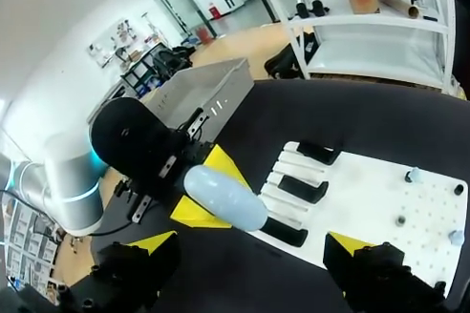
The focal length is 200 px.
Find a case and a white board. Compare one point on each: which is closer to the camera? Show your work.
Case: at (224, 198), depth: about 10.8 cm
White board: at (374, 195), depth: about 22.2 cm
Compare the depths: 10.8 < 22.2
Answer: case
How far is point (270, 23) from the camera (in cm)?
304.4
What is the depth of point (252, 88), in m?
0.480
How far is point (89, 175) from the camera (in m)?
0.233
